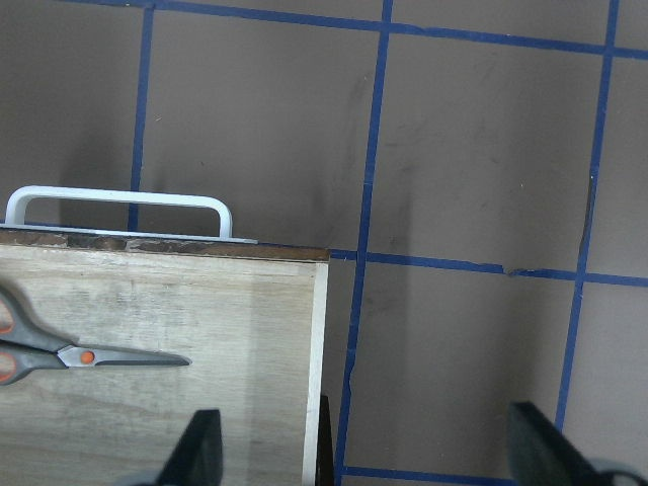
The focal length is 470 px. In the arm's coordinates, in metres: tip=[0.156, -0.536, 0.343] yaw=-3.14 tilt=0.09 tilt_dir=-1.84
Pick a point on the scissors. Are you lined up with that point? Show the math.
Scissors: at (30, 348)
Spot straight below the gripper: (332, 294)
Error right in the picture ≈ -0.244 m
Error up in the picture ≈ -0.023 m
Picture right, in the arm's axes = (cos(yaw), sin(yaw)) = (cos(-3.14), sin(-3.14)) = (-1.000, -0.002)
Picture up, in the arm's axes = (-sin(yaw), cos(yaw)) = (0.002, -1.000)
Move = error right × picture right + error up × picture up = -0.244 × (-1.000, -0.002) + (-0.023) × (0.002, -1.000) = (0.244, 0.023) m
Target = tip + move = (0.156, -0.536) + (0.244, 0.023) = (0.400, -0.513) m
Distance to move = √(0.244² + 0.023²) = 0.245 m
Lined up (within 0.02 m)? 0.245 ≥ 0.02, so no
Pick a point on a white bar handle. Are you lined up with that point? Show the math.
White bar handle: at (16, 207)
Spot straight below the gripper: (332, 294)
Error right in the picture ≈ -0.237 m
Error up in the picture ≈ 0.088 m
Picture right, in the arm's axes = (cos(yaw), sin(yaw)) = (cos(-3.14), sin(-3.14)) = (-1.000, -0.002)
Picture up, in the arm's axes = (-sin(yaw), cos(yaw)) = (0.002, -1.000)
Move = error right × picture right + error up × picture up = -0.237 × (-1.000, -0.002) + 0.088 × (0.002, -1.000) = (0.237, -0.088) m
Target = tip + move = (0.156, -0.536) + (0.237, -0.088) = (0.393, -0.624) m
Distance to move = √(0.237² + (-0.088)²) = 0.253 m
Lined up (within 0.02 m)? 0.253 ≥ 0.02, so no
